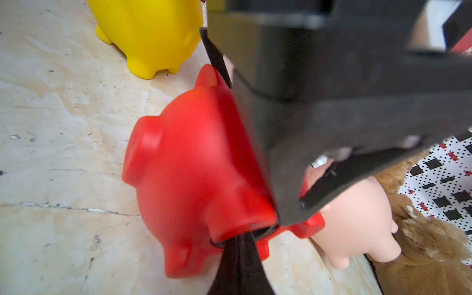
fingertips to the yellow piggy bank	Left 0.082 m, up 0.110 m and forward 0.120 m
